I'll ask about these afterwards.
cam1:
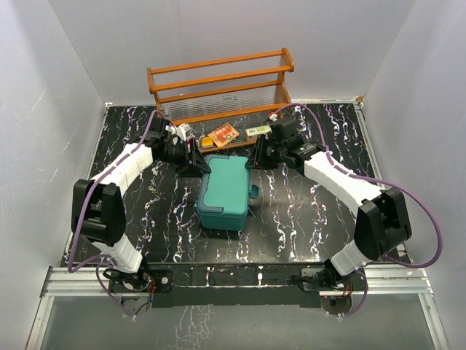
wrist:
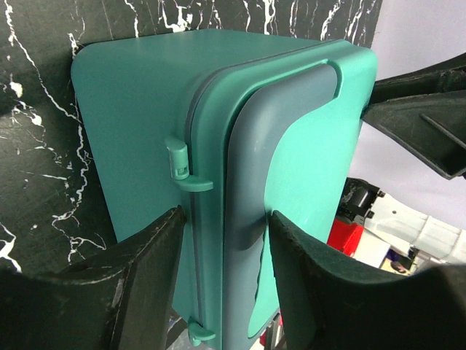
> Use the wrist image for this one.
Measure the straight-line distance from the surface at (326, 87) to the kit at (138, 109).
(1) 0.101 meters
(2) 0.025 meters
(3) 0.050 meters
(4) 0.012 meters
(1)
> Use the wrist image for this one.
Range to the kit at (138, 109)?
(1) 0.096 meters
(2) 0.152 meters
(2)
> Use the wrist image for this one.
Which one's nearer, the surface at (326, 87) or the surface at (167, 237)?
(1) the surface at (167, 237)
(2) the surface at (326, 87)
(1)
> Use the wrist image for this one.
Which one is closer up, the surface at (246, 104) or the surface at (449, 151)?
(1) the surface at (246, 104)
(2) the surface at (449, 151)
(1)
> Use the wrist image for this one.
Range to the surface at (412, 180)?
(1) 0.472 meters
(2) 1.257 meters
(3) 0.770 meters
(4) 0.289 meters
(3)
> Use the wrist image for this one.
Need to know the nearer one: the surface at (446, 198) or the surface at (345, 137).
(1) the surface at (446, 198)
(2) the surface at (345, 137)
(2)
